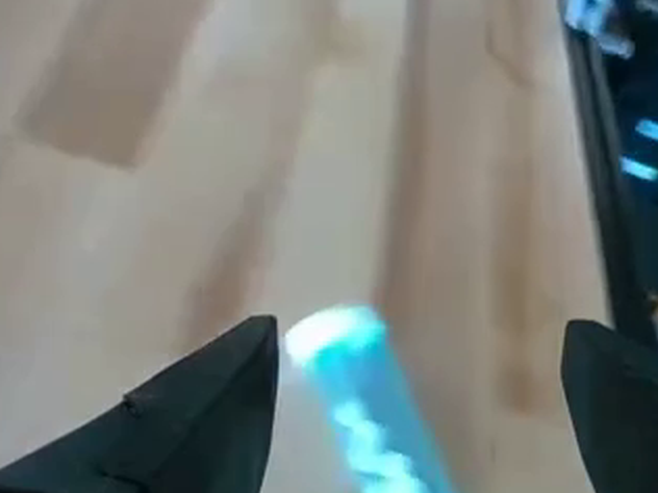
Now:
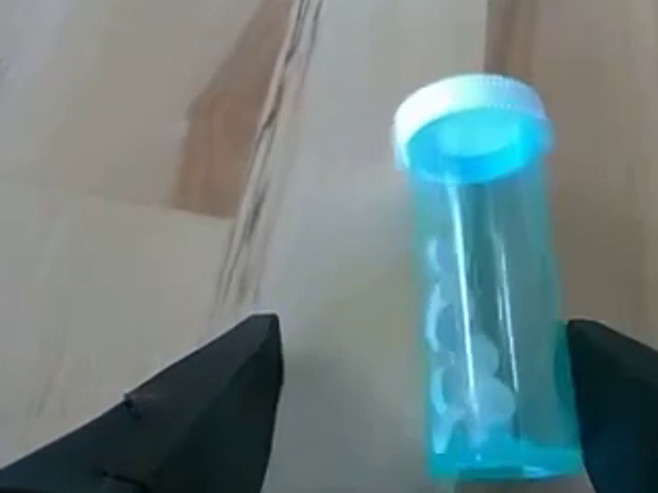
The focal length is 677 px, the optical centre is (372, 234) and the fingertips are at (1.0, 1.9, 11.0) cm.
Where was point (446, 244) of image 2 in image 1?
[350, 398]
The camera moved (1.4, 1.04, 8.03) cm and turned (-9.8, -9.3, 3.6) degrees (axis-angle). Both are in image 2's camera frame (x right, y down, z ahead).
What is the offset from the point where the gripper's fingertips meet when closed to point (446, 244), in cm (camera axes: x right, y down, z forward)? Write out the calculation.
Match in image 1: (350, 398)
Lens distortion: small
Without the rotation = (350, 398) rotated by (9.8, 9.3, -3.6) degrees = (466, 278)
Parallax in y = 278 - 244 = 34 px
Pixels from centre = 278 - 234 = 44 px
Depth = (focal length * move down - pixels from centre * move ahead) / parallax = (677 * 1.04 - 44 * 8.03) / 34 = (704.08 - 353.32) / 34 = 350.76 / 34 = 10.3 cm
Right of the camera = (x - centre x) * depth / focal length = (446 - 372) * 10.3 / 677 = 1.1 cm
Down from the camera = (y - centre y) * depth / focal length = (244 - 234) * 10.3 / 677 = 0.2 cm
Offset = (right, down, depth) - fingertips = (1.1, 0.2, 10.3) - (1.0, 1.9, 11.0) = (0.1, -1.7, -0.7) cm
Is that point where the fingertips would close? no
